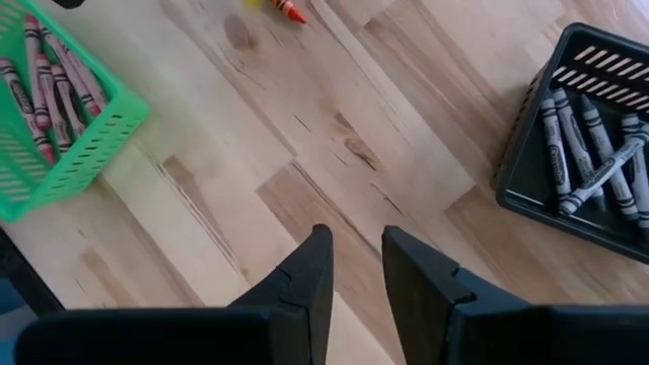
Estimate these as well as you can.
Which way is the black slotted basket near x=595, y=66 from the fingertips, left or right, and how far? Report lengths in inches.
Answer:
The TCP must translate sideways to align with the black slotted basket near x=595, y=66, by 6.1 inches to the right.
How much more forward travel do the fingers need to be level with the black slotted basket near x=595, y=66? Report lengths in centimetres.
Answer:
To be level with the black slotted basket near x=595, y=66, the gripper must still advance 12.0 centimetres.
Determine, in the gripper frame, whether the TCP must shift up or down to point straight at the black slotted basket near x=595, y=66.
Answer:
For pointing at the black slotted basket near x=595, y=66, the required vertical shift in the gripper's own frame is up.
